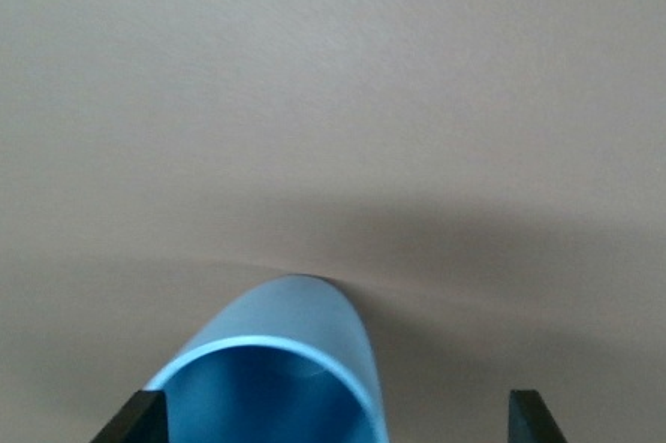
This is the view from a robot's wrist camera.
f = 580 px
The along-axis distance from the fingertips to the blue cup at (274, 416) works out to 8.4 cm.
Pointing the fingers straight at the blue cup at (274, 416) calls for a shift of 3.4 cm to the left and 4.7 cm down.
